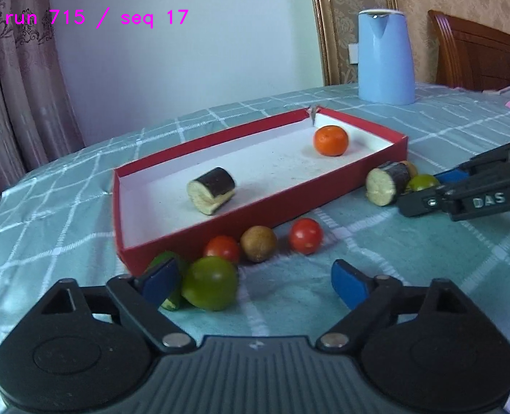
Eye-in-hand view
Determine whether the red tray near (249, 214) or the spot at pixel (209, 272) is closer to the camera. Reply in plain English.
Going with the spot at pixel (209, 272).
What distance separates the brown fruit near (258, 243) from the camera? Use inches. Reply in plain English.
The brown fruit near (258, 243) sits about 7.4 inches away.
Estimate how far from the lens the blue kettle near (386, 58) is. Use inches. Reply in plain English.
Roughly 19.4 inches from the viewpoint.
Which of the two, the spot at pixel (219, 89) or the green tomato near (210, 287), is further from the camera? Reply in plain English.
The spot at pixel (219, 89), I'd say.
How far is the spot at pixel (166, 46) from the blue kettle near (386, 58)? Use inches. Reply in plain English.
36.9 inches
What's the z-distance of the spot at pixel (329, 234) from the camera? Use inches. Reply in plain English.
The camera is 8.3 inches from the spot at pixel (329, 234).
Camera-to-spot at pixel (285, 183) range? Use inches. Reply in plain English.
Estimated at 11.3 inches.
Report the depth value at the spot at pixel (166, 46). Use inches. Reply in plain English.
39.3 inches from the camera.
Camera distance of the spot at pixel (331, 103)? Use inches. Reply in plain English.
About 22.6 inches.
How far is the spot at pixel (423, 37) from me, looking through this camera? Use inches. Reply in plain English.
37.2 inches, roughly.
